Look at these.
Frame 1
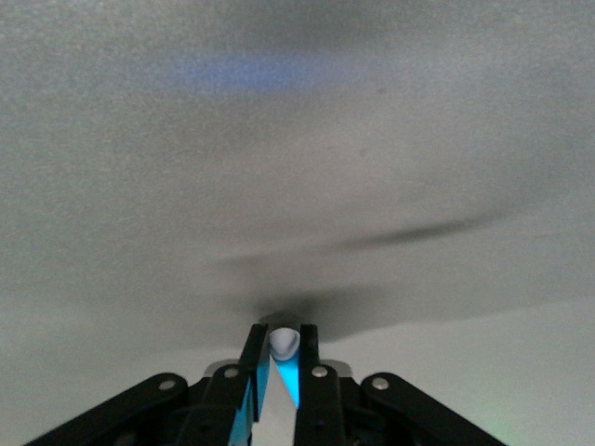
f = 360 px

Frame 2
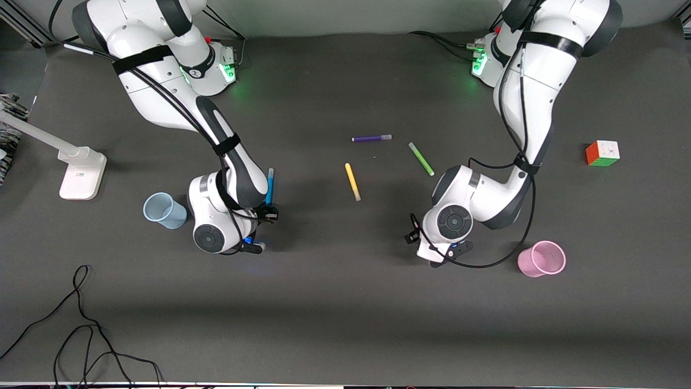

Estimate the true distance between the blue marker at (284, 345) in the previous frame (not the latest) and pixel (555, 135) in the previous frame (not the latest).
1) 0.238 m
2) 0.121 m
2)
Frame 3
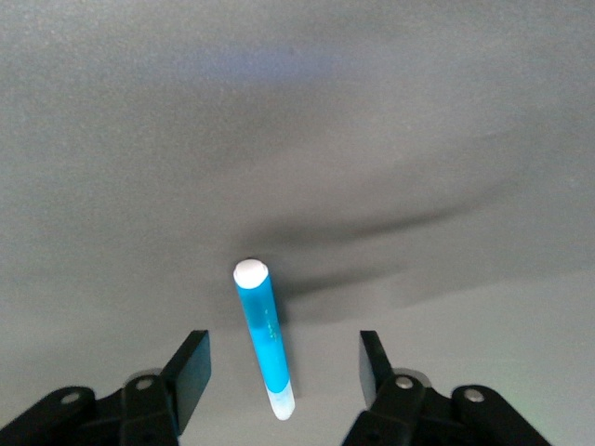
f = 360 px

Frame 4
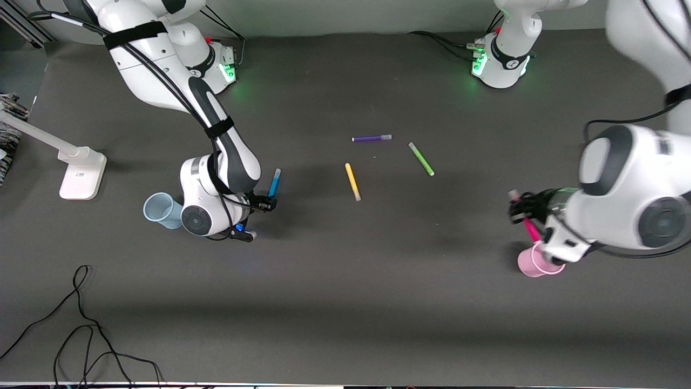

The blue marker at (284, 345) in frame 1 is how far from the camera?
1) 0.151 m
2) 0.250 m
1)
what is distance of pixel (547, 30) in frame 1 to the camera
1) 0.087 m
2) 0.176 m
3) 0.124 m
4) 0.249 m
1)
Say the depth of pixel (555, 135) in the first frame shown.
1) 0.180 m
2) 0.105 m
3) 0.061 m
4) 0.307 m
2)
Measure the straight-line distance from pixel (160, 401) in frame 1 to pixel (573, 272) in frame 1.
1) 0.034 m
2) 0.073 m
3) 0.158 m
3)
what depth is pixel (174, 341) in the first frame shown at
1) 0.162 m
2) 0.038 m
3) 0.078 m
1)
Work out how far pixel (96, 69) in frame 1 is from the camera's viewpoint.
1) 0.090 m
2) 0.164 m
1)
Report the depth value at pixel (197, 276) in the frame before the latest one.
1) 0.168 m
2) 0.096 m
1)
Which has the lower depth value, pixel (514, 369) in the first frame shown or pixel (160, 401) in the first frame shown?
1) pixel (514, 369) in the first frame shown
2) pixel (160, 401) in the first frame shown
2)
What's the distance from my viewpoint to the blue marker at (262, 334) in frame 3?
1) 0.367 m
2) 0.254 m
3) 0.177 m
3)
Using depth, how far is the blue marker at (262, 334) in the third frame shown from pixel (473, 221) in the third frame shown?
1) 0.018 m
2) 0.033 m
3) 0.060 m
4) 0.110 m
4)
